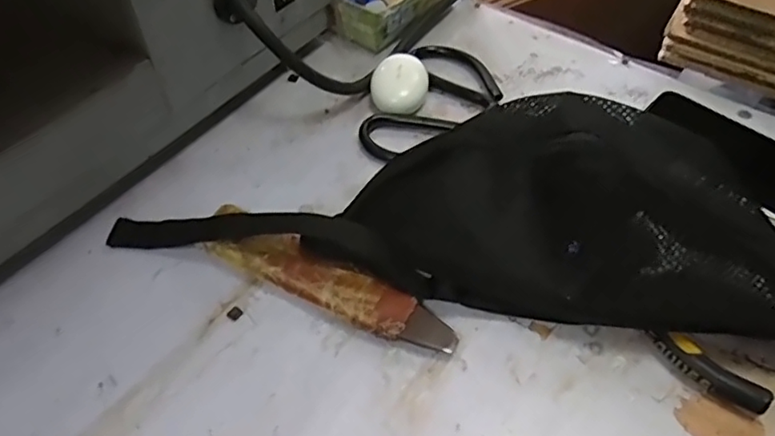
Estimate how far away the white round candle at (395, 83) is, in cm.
48.7
